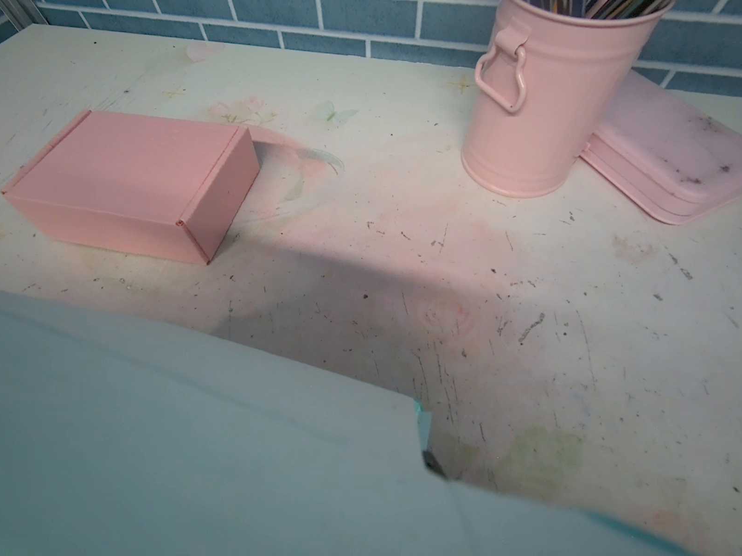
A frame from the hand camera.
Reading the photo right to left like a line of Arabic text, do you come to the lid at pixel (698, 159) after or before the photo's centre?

before

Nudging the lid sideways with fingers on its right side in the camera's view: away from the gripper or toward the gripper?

toward the gripper

